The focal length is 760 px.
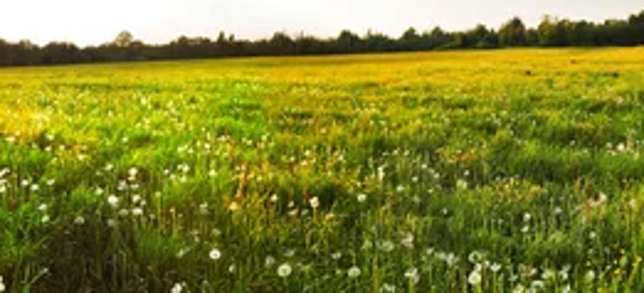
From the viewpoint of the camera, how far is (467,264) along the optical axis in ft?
14.1

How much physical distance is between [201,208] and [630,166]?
449 centimetres

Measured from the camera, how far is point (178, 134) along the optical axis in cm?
978

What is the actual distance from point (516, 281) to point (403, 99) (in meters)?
13.3

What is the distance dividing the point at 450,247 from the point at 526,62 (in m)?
46.0

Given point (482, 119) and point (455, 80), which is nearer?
point (482, 119)

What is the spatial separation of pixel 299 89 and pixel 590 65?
2601 centimetres

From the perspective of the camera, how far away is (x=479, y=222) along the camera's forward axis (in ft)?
17.4

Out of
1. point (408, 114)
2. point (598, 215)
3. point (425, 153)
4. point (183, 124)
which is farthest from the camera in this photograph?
point (408, 114)

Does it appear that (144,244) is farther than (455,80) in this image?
No

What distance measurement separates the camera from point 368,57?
246ft

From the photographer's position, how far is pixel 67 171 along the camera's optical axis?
23.3 feet

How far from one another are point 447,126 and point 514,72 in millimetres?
24371

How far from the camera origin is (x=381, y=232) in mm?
4939

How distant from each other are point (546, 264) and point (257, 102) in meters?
12.6

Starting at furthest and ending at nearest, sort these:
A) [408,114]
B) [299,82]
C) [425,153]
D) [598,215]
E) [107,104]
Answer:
1. [299,82]
2. [107,104]
3. [408,114]
4. [425,153]
5. [598,215]

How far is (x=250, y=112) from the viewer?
45.8 ft

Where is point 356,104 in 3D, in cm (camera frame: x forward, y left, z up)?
(1569, -73, 88)

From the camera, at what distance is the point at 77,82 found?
30.6 m

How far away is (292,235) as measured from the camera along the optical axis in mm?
4904

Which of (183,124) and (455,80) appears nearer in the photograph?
(183,124)

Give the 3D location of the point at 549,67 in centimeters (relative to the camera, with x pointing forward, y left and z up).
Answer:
(3922, -1198, 417)

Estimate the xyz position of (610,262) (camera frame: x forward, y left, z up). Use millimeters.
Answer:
(4335, -1667, -666)
